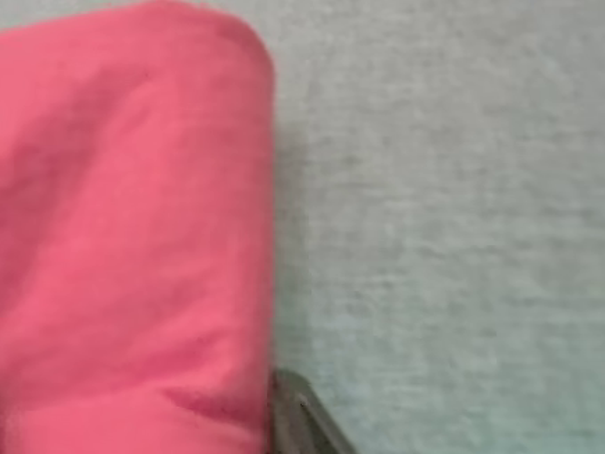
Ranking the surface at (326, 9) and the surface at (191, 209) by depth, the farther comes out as the surface at (326, 9).
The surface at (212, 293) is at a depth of 9.6 centimetres.
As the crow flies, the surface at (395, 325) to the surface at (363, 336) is 0.5 centimetres.
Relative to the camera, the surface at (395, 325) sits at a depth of 10.8 centimetres.
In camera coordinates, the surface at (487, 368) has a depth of 10.3 centimetres.
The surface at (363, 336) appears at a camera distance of 10.7 centimetres.
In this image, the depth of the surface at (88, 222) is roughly 10.1 centimetres.
